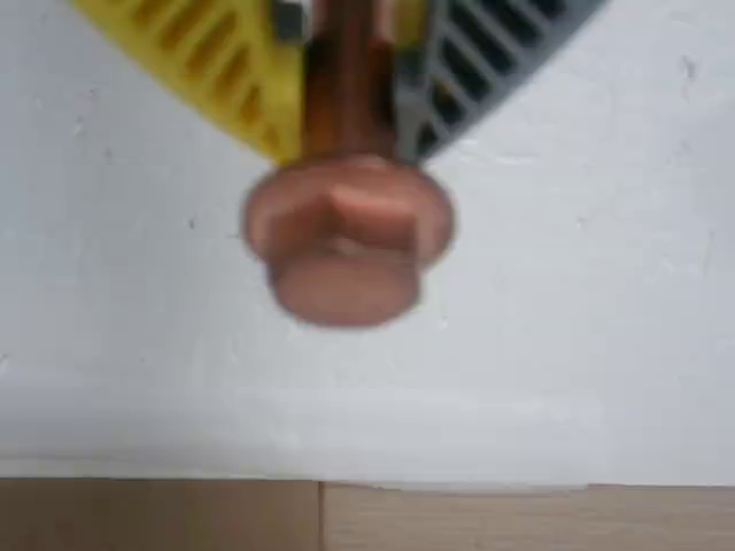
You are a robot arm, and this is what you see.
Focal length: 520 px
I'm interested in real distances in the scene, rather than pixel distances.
Input: Distance between pixel (621, 526) and pixel (600, 511) please
Output: 1.0 centimeters
Input: So how far away from us is pixel (600, 511) in this picture?
(1) 87.1 centimeters
(2) 44.7 centimeters
(3) 23.0 centimeters
(4) 11.8 centimeters
Output: 3
Input: Please tell me the depth of pixel (621, 526) as seen from the camera.
(1) 22.6 centimeters
(2) 13.5 centimeters
(3) 38.0 centimeters
(4) 63.8 centimeters
Output: 1
